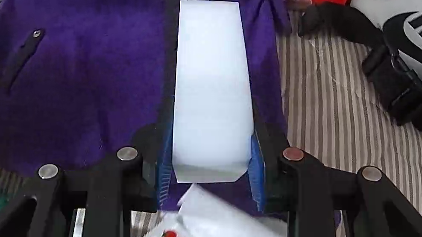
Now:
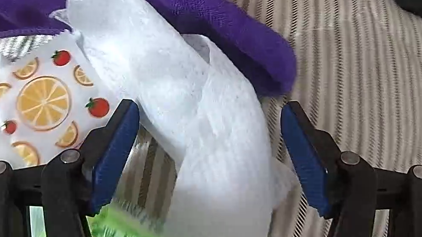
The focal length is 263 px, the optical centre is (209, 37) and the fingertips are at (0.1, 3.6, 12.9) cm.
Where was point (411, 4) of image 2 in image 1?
out of view
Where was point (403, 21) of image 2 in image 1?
[421, 146]
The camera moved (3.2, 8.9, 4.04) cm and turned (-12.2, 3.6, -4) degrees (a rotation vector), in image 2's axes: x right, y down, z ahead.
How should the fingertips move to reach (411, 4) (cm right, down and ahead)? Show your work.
Same point in image 1: out of view, so can't triangulate
Depth: about 16.8 cm
Right of the camera: about 16.6 cm
Down from the camera: about -2.7 cm
Offset = (right, down, depth) - fingertips = (16.6, -2.7, 16.8) - (0.1, 3.6, 12.9) = (16.5, -6.3, 3.9) cm
Between the fingers? no
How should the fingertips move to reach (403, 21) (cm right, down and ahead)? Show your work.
Same point in image 1: (421, 146)
Lens distortion: too large to triangulate
Depth: about 16.8 cm
Right of the camera: about 15.5 cm
Down from the camera: about -1.2 cm
Offset = (right, down, depth) - fingertips = (15.5, -1.2, 16.8) - (0.1, 3.6, 12.9) = (15.4, -4.8, 3.9) cm
Between the fingers? no
